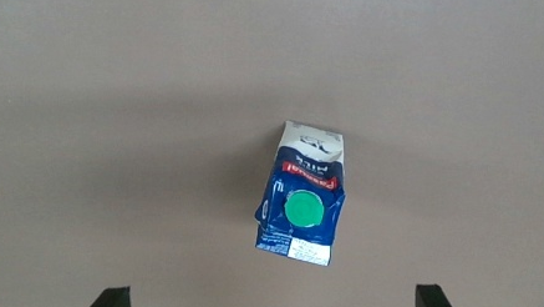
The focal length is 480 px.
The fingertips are 46 cm off the table.
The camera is 61 cm above the table.
